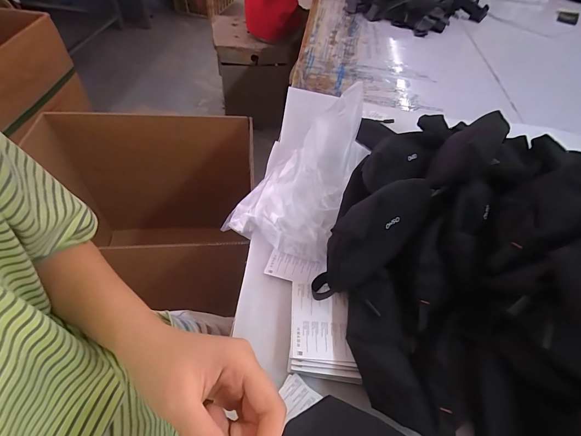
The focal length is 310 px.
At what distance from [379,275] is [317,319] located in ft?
0.309

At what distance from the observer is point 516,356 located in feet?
1.117

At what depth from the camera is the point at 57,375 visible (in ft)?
0.748

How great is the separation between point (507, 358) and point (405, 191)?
217 mm

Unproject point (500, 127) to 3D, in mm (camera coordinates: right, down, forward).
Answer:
(311, -134, 466)

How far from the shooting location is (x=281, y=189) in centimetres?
47.3

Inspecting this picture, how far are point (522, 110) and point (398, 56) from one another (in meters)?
0.609

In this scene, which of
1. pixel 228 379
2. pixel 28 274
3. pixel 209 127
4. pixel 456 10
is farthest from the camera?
pixel 456 10

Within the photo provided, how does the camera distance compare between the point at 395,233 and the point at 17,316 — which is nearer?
the point at 17,316

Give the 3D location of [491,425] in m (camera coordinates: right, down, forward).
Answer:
(0.213, 0.220, 0.333)

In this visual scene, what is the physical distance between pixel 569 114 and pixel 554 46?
261mm

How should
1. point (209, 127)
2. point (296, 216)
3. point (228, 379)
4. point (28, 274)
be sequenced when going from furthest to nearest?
point (209, 127) > point (296, 216) > point (28, 274) > point (228, 379)

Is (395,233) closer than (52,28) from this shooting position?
Yes

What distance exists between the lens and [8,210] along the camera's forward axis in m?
0.217

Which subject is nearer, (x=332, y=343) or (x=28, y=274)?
(x=28, y=274)

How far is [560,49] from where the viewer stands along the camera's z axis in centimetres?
105.3

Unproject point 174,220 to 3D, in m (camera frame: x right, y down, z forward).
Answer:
(-0.525, 0.011, 1.423)

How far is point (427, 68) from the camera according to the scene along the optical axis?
0.944 m

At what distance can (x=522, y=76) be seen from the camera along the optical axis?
113.9cm

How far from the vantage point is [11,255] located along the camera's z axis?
0.234 meters

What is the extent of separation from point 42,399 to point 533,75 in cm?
151.6

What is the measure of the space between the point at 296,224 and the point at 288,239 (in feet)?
0.084

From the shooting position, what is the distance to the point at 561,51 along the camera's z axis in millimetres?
1050
